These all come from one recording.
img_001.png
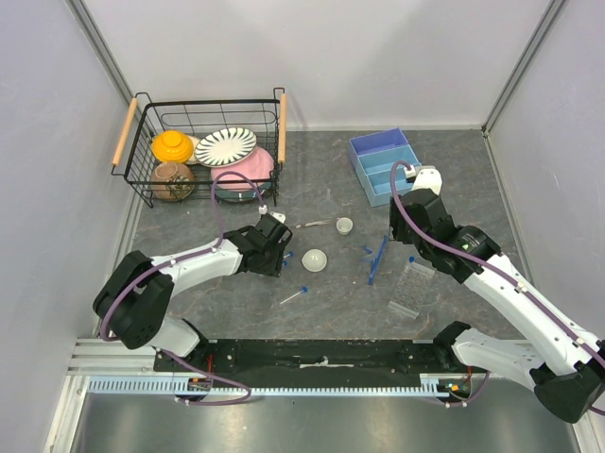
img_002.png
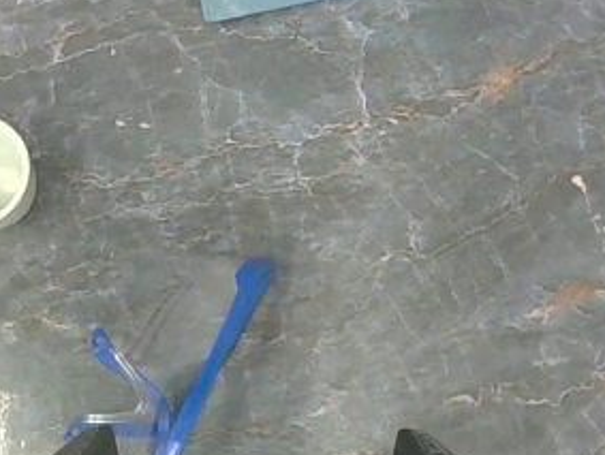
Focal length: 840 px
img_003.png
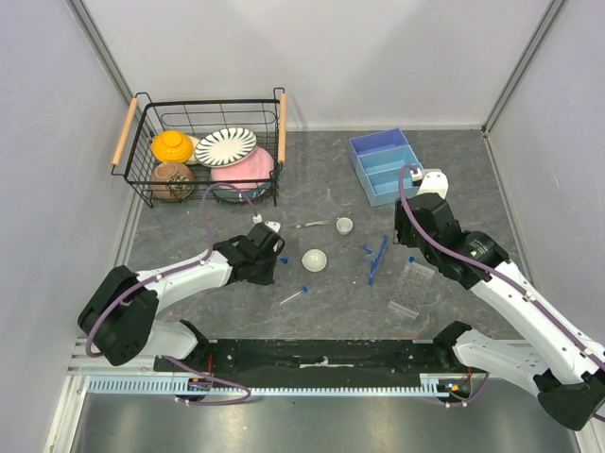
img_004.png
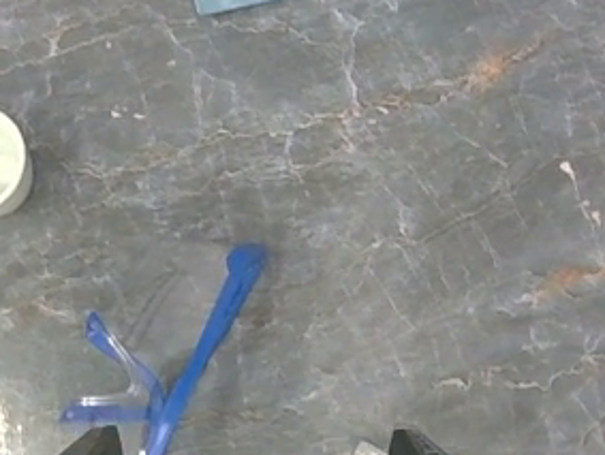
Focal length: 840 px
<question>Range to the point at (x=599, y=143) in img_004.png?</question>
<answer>38.6 centimetres</answer>
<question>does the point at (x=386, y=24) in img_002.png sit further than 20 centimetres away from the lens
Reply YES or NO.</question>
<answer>YES</answer>
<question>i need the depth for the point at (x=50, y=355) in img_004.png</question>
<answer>35.7 centimetres</answer>
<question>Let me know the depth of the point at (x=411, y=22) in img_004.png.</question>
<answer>39.5 centimetres</answer>
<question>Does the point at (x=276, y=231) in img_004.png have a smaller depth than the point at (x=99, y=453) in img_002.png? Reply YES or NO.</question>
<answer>NO</answer>
